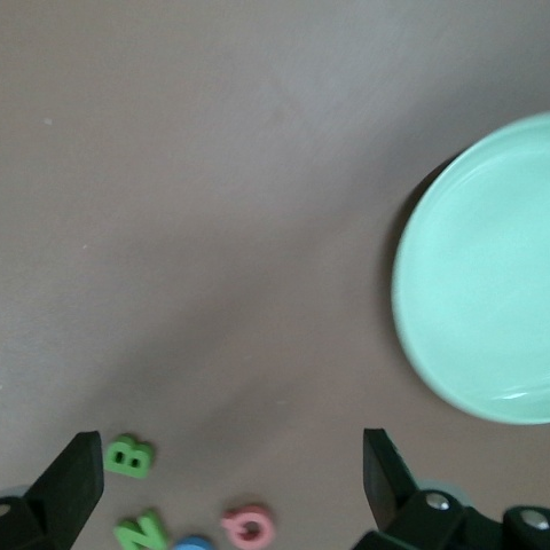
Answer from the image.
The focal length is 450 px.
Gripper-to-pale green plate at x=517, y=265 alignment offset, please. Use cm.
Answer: Right 18.6 centimetres, up 5.2 centimetres.
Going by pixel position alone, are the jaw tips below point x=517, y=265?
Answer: Yes.
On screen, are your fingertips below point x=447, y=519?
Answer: No.
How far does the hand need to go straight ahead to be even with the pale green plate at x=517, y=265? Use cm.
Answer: Around 14.1 centimetres.
